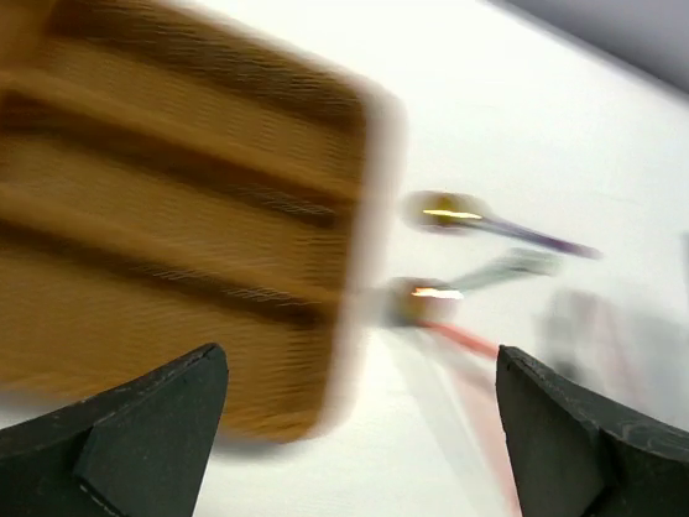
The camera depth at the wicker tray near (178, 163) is 36.4 cm.
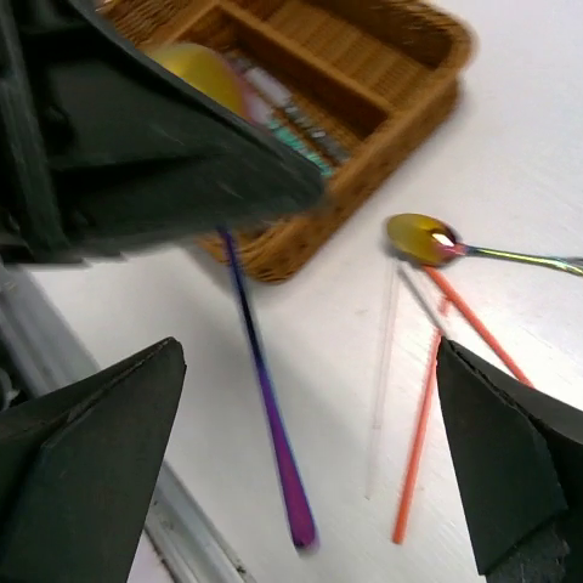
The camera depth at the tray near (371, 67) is 48.3 cm.
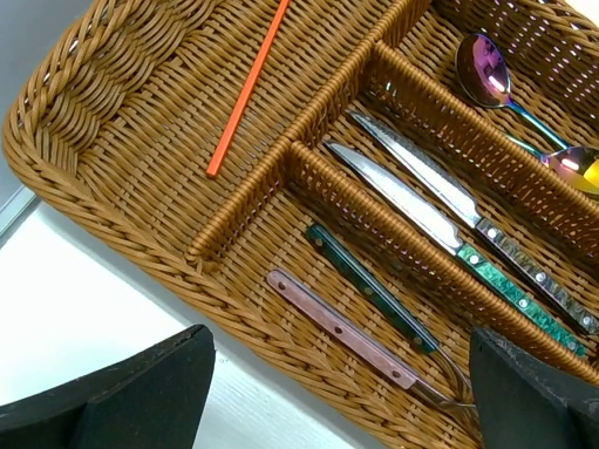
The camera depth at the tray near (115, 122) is 29.6 cm.
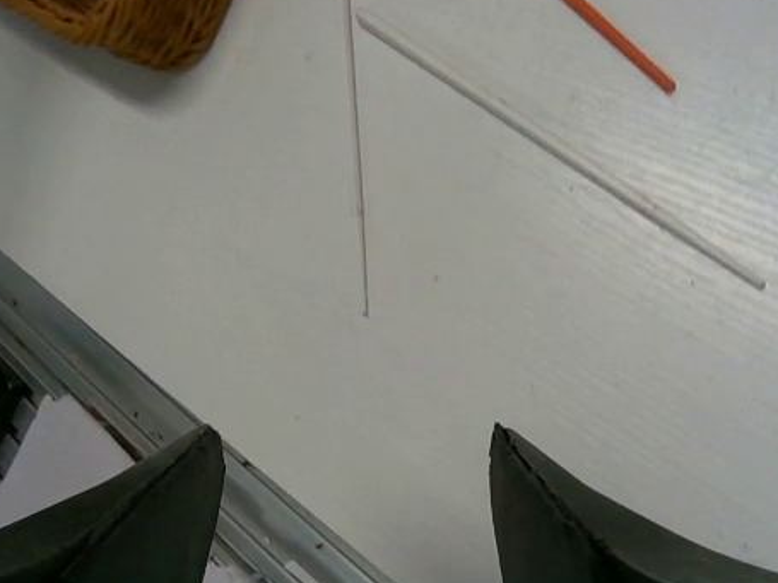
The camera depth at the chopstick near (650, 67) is 27.7 cm.
